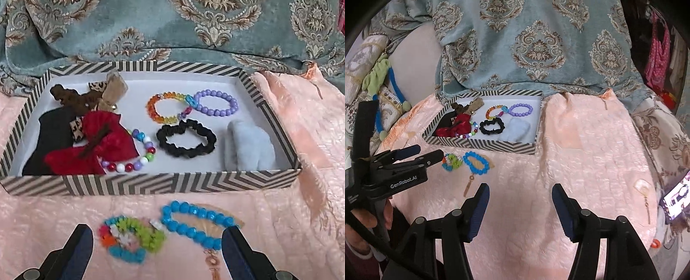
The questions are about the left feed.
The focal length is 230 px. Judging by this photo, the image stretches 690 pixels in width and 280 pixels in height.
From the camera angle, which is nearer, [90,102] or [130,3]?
[90,102]

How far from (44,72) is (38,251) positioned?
33.2cm

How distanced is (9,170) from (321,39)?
75.5cm

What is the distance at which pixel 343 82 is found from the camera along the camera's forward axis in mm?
508

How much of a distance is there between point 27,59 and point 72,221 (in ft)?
1.129

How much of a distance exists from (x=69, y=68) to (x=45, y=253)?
289 millimetres

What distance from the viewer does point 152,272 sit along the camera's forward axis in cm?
17.3

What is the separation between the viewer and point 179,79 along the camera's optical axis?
15.42 inches

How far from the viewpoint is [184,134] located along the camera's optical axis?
11.78 inches

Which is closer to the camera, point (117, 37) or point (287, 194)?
point (287, 194)

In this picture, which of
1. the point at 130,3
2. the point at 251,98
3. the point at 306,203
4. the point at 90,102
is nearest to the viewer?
the point at 306,203

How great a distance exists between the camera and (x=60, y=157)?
0.702 feet

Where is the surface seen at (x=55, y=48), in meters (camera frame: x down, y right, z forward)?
(-0.184, -0.217, 0.386)

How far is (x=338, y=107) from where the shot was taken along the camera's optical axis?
42.8 cm

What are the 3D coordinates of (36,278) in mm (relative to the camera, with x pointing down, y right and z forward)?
(46, -46, 59)

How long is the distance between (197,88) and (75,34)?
0.256 meters

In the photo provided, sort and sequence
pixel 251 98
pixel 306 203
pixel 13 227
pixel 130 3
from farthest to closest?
pixel 130 3 > pixel 251 98 > pixel 306 203 > pixel 13 227

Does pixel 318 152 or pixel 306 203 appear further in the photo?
pixel 318 152

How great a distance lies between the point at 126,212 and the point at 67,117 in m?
0.135

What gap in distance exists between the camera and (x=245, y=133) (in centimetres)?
26.0

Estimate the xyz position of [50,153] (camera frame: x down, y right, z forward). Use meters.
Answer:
(0.010, -0.122, 0.213)

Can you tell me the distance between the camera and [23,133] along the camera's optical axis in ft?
0.835

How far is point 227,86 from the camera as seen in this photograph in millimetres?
399
